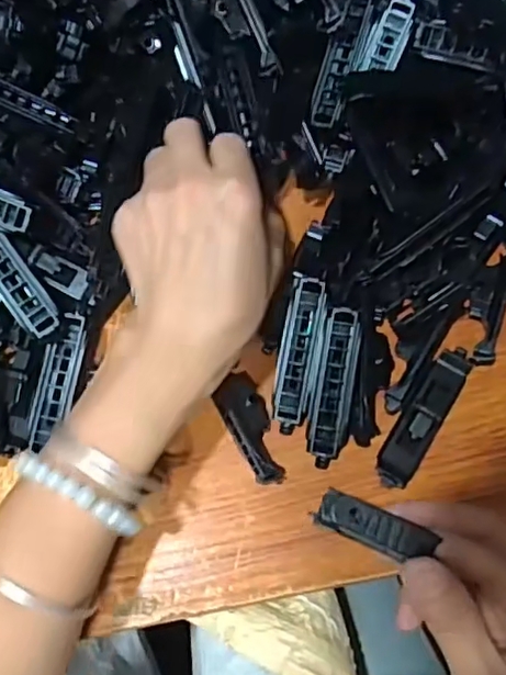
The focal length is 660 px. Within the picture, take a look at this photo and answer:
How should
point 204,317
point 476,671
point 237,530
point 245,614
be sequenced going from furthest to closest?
point 245,614, point 237,530, point 204,317, point 476,671

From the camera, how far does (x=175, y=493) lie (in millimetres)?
336

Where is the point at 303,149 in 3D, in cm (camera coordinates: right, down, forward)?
(2.8, -10.4, 36.3)

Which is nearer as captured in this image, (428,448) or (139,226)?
(139,226)

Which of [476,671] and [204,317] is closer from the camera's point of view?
[476,671]

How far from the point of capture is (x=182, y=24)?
35.2 centimetres

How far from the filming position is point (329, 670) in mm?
365

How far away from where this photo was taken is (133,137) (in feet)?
1.088

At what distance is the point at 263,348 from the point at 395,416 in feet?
0.251

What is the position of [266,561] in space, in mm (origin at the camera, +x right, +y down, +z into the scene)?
(6, 109, 325)

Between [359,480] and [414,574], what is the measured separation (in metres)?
0.079

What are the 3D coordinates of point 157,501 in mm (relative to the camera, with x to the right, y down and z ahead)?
(-49, 83, 333)

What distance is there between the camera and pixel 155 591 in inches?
12.59

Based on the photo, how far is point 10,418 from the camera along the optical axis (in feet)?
1.102

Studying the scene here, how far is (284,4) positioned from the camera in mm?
339

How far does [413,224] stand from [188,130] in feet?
0.388

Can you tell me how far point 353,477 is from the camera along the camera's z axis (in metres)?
0.332

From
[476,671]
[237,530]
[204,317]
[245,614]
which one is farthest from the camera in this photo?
[245,614]

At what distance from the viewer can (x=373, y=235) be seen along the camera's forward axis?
35.0cm

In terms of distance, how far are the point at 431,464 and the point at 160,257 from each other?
0.171 meters

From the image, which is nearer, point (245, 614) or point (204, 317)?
point (204, 317)

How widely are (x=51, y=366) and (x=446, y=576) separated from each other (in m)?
0.209

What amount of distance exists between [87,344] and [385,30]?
229mm
